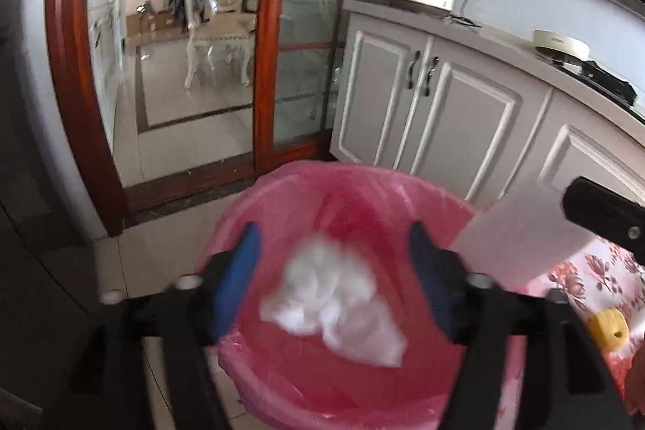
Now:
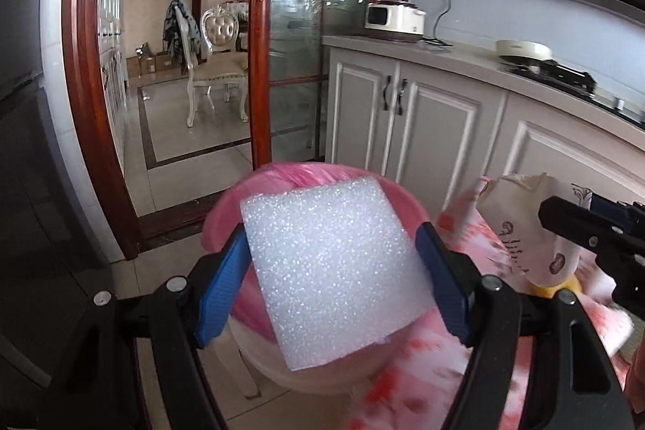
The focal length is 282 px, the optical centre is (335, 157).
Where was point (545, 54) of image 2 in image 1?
[584, 53]
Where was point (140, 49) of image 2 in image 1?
[142, 7]
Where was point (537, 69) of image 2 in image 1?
[579, 69]
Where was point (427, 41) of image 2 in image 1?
[454, 19]
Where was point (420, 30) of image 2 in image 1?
[450, 6]
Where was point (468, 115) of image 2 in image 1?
[506, 107]
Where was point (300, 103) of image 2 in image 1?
[307, 69]
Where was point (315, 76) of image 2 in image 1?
[328, 43]
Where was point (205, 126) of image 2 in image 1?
[203, 89]
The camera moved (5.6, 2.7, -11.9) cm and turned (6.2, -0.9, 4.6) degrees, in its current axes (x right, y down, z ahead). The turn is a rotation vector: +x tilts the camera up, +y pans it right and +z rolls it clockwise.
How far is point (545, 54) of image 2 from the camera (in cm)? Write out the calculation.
In image 1: (584, 53)
Lens distortion: too large to triangulate
Estimated depth: about 71.1 cm
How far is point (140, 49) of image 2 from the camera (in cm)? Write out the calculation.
In image 1: (142, 7)
Lens distortion: too large to triangulate
Estimated depth: about 391.6 cm
